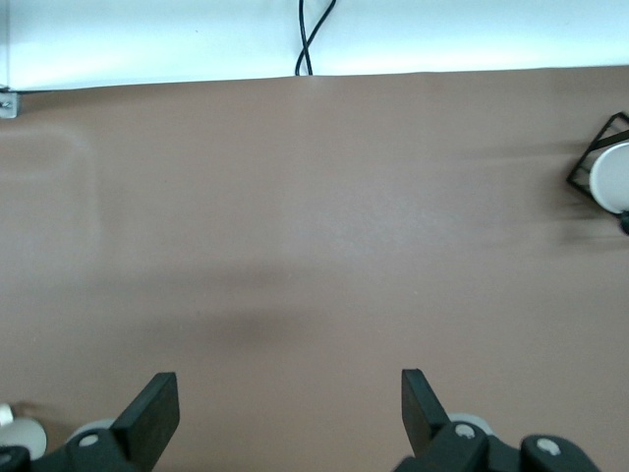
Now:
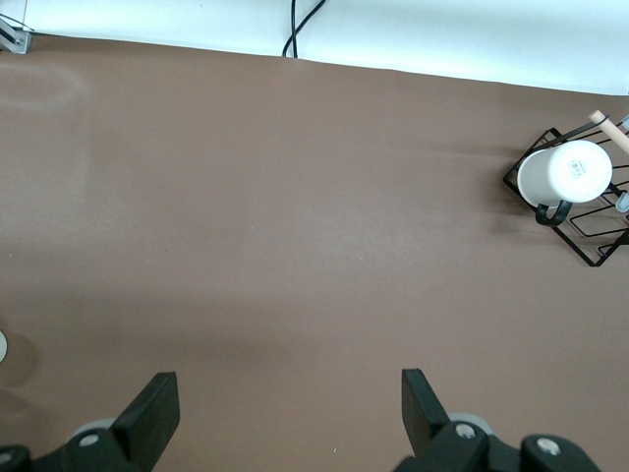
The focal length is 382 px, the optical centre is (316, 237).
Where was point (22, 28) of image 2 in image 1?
[7, 89]
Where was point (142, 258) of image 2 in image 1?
[174, 322]
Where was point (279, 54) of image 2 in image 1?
[292, 74]
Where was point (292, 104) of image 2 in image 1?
[314, 129]
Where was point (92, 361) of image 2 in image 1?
hidden
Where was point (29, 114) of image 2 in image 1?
[32, 182]
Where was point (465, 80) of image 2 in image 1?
[508, 71]
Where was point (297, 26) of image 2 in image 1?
[307, 37]
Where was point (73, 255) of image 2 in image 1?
[100, 328]
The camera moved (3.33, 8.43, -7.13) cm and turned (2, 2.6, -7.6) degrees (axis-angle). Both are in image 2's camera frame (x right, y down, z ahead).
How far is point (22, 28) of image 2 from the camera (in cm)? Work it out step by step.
Same point in image 1: (7, 89)
Lens distortion: small
With the camera's turn undone = (7, 89) rotated by (-2, -2.6, 7.6) degrees = (5, 58)
Parallax in y = 58 - 28 = 30 px
Pixels from centre = 58 - 237 = -179 px
Depth = (focal length · move down - pixels from centre · move ahead) / parallax = (382 · 8.43 - (-179) · (-7.13)) / 30 = (3220.26 - 1276.27) / 30 = 1943.99 / 30 = 64.8 cm
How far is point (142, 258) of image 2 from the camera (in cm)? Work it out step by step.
Same point in image 1: (174, 322)
Lens distortion: small
With the camera's turn undone = (174, 322) rotated by (-2, -2.6, 7.6) degrees = (142, 317)
Parallax in y = 317 - 258 = 59 px
Pixels from centre = 317 - 237 = 80 px
Depth = (focal length · move down - pixels from centre · move ahead) / parallax = (382 · 8.43 - 80 · (-7.13)) / 59 = (3220.26 - (-570.4)) / 59 = 3790.66 / 59 = 64.2 cm
